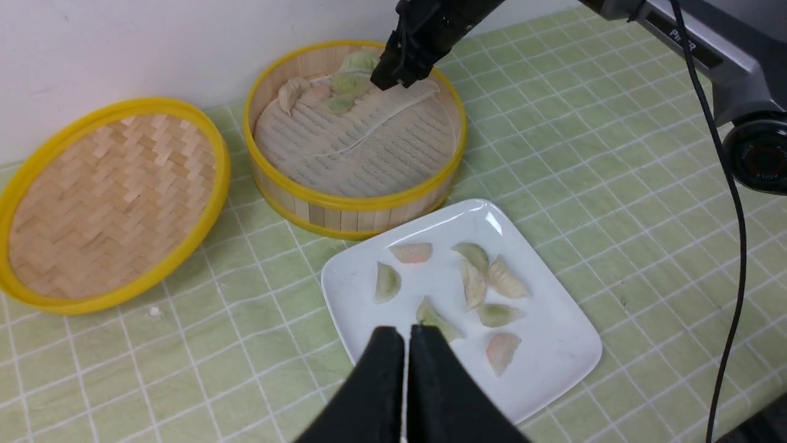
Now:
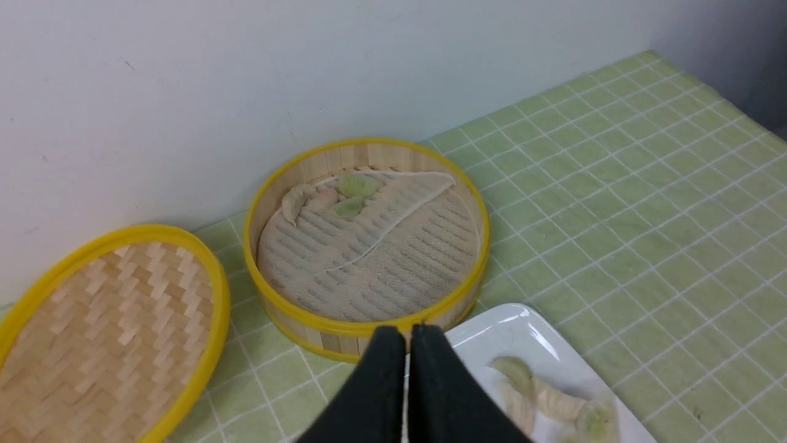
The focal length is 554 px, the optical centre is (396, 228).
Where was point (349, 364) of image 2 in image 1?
[331, 240]
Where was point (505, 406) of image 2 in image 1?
[463, 280]
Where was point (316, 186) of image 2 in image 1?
[311, 82]
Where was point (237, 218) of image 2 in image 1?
[235, 106]
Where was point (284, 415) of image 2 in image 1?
[271, 274]
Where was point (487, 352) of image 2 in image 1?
[452, 239]
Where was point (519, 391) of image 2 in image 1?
[475, 267]
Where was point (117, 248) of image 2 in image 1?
[124, 118]
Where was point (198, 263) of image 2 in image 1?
[201, 134]
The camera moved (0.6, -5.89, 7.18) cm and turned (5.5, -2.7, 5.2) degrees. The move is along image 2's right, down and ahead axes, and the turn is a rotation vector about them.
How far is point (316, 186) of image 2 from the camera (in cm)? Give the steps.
Same point in image 1: (311, 82)
Lens distortion: small
With the camera's turn undone = (311, 82) rotated by (-5.5, 2.7, -5.2) degrees = (329, 145)
Parallax in y = 145 - 186 = -41 px
Pixels from centre = 145 - 228 = -83 px
Depth = (focal length × move down - pixels from centre × move ahead) / parallax = (554 × (-5.89) - (-83) × 7.18) / (-41) = (-3263.06 - (-595.94)) / (-41) = -2667.12 / (-41) = 65.1 cm
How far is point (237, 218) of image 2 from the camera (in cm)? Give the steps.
Same point in image 1: (235, 106)
Lens distortion: small
With the camera's turn undone = (235, 106) rotated by (-5.5, 2.7, -5.2) degrees = (257, 175)
Parallax in y = 175 - 218 = -43 px
Pixels from centre = 175 - 228 = -53 px
Depth = (focal length × move down - pixels from centre × move ahead) / parallax = (554 × (-5.89) - (-53) × 7.18) / (-43) = (-3263.06 - (-380.54)) / (-43) = -2882.52 / (-43) = 67.0 cm
